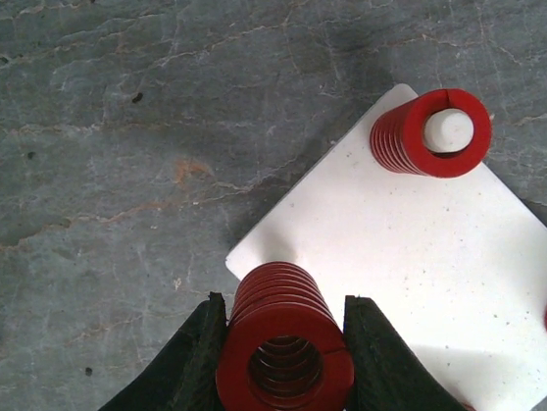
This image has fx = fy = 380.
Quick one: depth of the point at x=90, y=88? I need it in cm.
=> 20.0
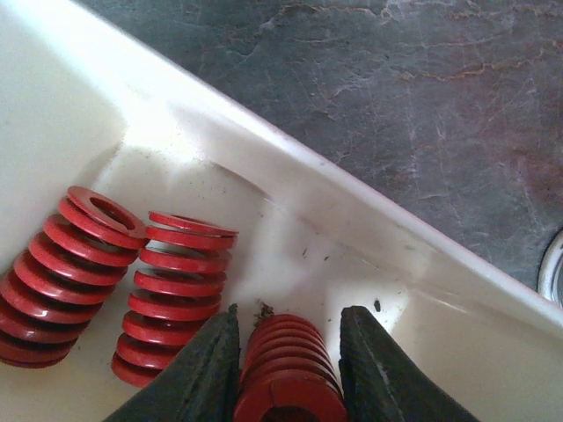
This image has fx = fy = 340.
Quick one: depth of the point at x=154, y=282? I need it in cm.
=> 10.4
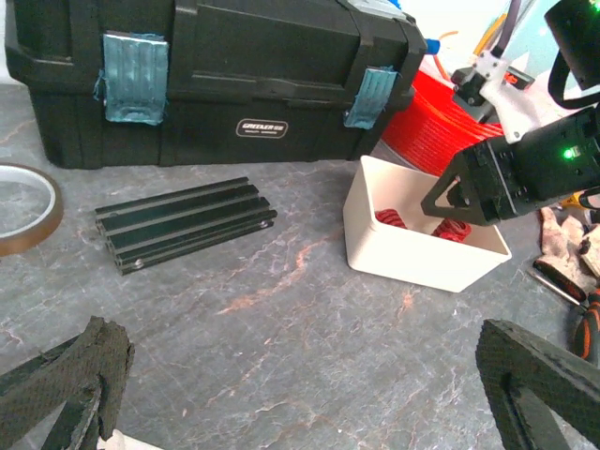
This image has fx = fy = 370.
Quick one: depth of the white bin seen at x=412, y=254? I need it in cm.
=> 34.7
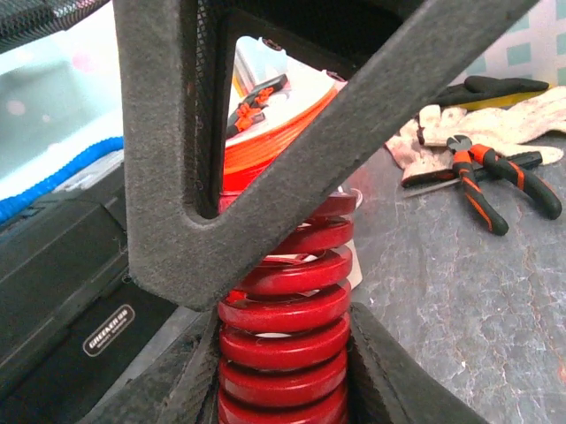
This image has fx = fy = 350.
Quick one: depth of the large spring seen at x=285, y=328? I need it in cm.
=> 6.9
